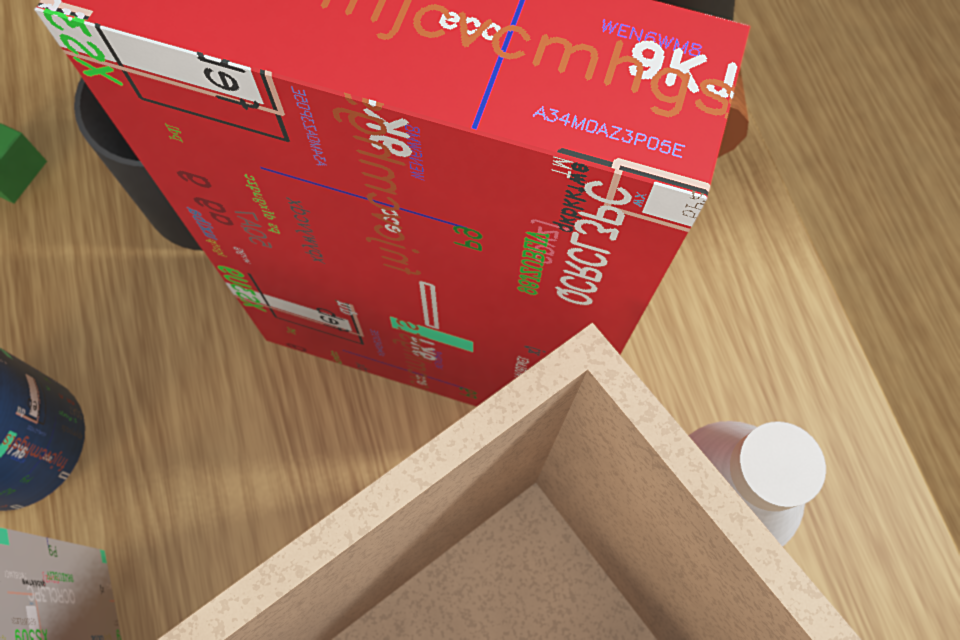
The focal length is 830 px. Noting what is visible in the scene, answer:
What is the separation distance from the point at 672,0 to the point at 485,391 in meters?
0.216

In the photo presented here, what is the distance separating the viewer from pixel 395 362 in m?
0.451

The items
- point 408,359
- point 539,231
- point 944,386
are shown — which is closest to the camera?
point 539,231

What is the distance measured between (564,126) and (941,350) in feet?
4.829

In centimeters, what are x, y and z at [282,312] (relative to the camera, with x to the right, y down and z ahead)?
(-10.3, -0.4, 43.1)

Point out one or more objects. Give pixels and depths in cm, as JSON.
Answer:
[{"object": "box", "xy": [421, 163], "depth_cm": 24.3}]

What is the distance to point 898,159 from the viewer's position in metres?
1.593

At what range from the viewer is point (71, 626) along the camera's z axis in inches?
15.22

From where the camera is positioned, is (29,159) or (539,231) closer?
(539,231)

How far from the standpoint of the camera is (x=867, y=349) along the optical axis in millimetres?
1456

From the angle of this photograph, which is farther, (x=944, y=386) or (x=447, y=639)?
(x=944, y=386)

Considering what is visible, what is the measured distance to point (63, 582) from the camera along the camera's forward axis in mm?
393

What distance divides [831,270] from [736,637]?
52.73 inches

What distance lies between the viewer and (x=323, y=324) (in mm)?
427

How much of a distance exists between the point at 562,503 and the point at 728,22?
0.897 feet

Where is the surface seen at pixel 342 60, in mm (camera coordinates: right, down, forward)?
(-38, -71, 226)

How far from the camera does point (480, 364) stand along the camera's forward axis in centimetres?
40.6

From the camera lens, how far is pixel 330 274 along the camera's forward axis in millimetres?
355
